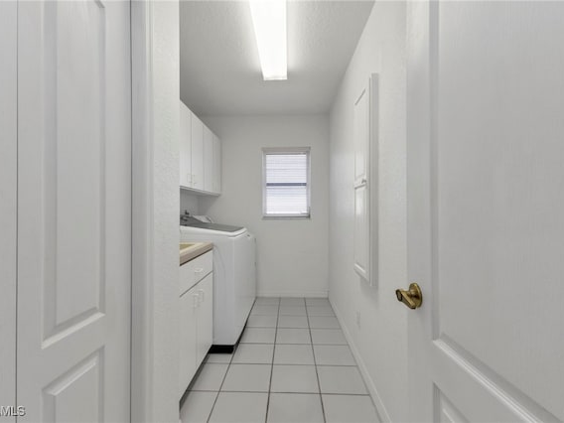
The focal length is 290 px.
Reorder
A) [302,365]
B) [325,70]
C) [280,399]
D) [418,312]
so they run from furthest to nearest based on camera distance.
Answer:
[325,70], [302,365], [280,399], [418,312]

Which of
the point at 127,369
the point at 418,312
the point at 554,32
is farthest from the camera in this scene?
the point at 127,369

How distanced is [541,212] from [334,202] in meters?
3.02

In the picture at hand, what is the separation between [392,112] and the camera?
150 cm

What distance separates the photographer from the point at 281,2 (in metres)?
1.80

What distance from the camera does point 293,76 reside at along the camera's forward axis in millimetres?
2889

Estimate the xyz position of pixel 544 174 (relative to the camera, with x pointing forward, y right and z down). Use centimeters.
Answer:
(44, 38, -5)

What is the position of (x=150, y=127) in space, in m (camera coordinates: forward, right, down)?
(1.05, -0.47, -0.30)

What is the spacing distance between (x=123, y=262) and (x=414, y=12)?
1.17 meters

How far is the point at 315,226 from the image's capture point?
4.08m

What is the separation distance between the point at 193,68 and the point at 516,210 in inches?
111

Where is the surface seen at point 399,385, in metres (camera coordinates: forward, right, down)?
(1.39, 0.54, 0.81)

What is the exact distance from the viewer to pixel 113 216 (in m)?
0.92

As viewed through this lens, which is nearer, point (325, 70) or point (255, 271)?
point (325, 70)

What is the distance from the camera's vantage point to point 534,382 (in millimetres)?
450

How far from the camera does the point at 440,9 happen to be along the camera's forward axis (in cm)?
71

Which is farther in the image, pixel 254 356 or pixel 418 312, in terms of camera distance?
pixel 254 356

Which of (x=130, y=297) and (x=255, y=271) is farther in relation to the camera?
(x=255, y=271)

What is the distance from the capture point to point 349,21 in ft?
6.76

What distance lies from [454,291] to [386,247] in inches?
38.0

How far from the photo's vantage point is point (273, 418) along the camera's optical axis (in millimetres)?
1624

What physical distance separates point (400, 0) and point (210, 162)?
2.54 meters

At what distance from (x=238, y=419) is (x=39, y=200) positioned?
155cm
